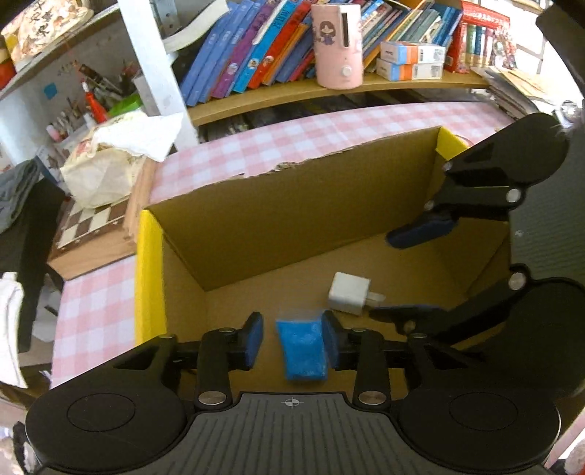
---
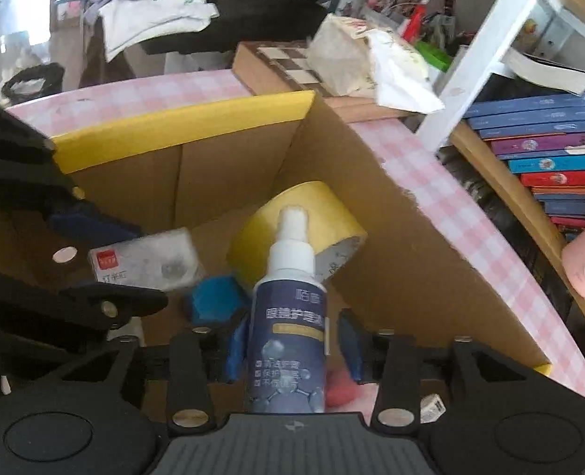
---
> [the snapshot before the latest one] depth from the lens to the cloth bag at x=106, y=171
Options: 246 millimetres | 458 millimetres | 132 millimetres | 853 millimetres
246 millimetres
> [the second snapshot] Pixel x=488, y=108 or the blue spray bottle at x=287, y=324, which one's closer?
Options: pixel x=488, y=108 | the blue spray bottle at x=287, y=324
the blue spray bottle at x=287, y=324
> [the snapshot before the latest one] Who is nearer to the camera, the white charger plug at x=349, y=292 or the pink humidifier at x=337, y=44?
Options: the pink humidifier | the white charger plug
the white charger plug
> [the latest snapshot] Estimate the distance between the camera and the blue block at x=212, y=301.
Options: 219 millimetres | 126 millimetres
219 millimetres
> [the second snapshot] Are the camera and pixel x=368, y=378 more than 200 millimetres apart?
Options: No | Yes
No
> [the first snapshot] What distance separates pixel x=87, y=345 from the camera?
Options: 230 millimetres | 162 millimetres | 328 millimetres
230 millimetres
